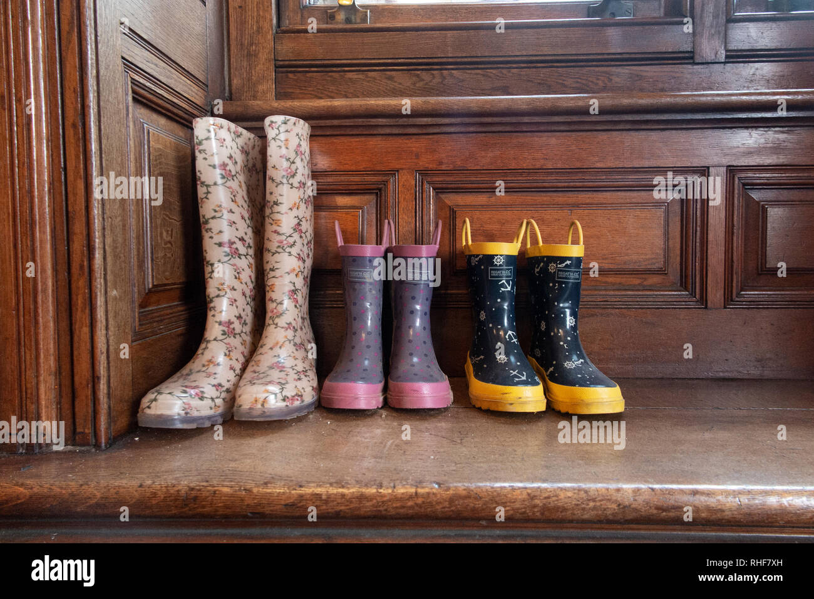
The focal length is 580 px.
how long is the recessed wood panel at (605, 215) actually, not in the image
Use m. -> 0.405
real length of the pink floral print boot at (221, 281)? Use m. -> 0.373
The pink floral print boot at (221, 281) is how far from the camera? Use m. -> 0.726
